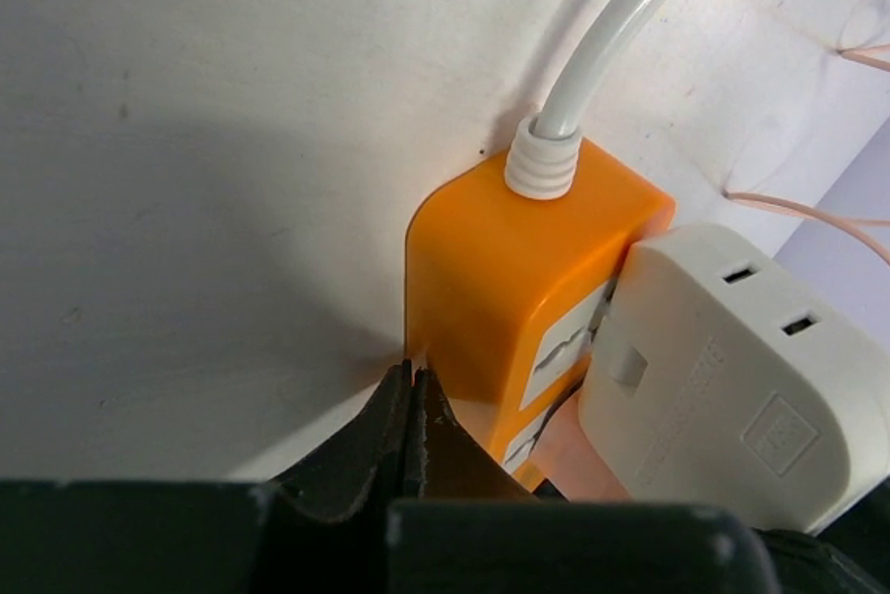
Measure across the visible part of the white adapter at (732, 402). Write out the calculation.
Physical size ≈ 5.9 cm
Edges: (610, 305), (856, 501)
Size in pixels = √((856 - 610)² + (501 - 305)²) = 315 px
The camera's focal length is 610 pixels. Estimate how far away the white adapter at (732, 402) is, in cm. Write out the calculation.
Depth = focal length × physical size / size in pixels = 610 × 5.9 / 315 = 11.4 cm
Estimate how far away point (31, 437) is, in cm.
8.6
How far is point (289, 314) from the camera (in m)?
0.110
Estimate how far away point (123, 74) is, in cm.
6.3
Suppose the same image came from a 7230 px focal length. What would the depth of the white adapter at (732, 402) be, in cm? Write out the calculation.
Depth = focal length × physical size / size in pixels = 7230 × 5.9 / 315 = 135.4 cm
